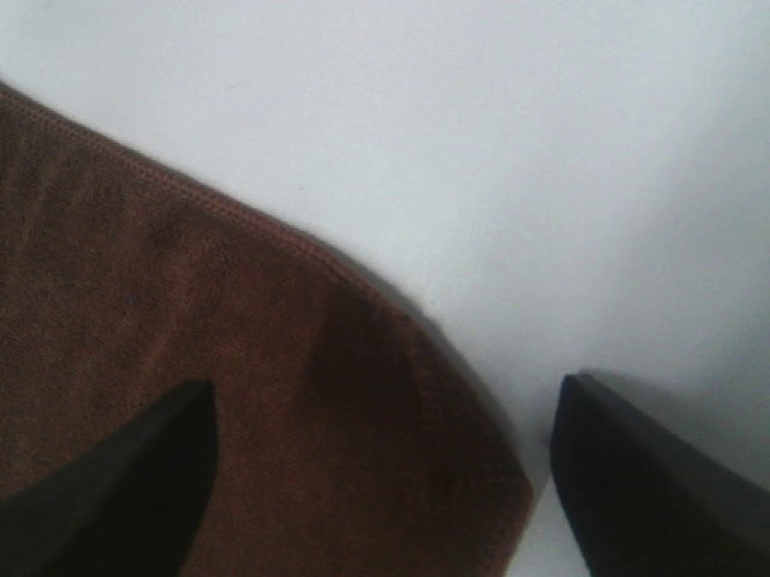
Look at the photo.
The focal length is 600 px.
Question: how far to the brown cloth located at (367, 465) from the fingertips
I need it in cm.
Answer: 2.3

